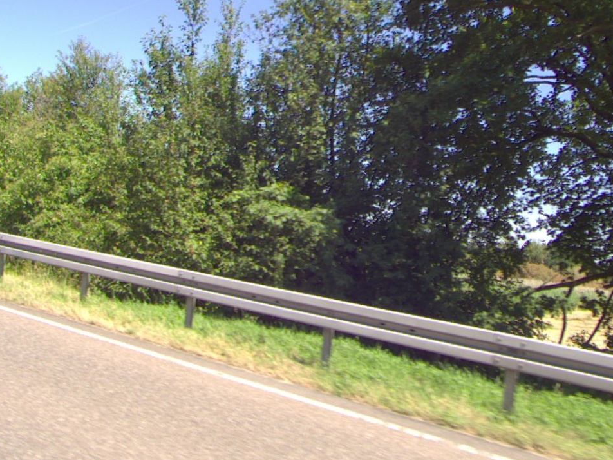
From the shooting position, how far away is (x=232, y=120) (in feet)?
41.9

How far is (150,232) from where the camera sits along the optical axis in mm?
12951

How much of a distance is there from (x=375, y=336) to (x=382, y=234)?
170 inches

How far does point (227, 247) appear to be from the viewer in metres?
11.7

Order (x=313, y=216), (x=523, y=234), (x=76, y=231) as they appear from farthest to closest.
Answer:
(x=523, y=234) → (x=76, y=231) → (x=313, y=216)

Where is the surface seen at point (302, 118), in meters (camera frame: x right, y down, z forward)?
(-0.08, -2.07, 12.21)

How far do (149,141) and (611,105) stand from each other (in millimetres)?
9114

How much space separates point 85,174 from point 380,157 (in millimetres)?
7033

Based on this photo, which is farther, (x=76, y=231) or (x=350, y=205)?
(x=76, y=231)

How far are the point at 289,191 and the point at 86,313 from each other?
383cm

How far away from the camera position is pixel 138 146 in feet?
47.0

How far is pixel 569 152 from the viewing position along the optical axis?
1687cm

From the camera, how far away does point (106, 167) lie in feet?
42.3

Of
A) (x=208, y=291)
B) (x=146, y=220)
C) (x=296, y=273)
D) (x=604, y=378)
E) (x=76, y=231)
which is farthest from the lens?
(x=76, y=231)

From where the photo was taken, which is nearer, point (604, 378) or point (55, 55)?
point (604, 378)

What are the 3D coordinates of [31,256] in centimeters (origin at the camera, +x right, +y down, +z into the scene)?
(-414, 38, 957)

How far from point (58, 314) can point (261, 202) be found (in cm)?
348

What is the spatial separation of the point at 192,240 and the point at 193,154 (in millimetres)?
3250

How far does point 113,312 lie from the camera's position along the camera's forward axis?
810 centimetres

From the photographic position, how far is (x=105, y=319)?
7937 mm

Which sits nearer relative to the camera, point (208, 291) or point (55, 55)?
point (208, 291)

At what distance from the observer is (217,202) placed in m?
11.3

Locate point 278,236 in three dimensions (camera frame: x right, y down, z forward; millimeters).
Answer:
(-489, 103, 11083)
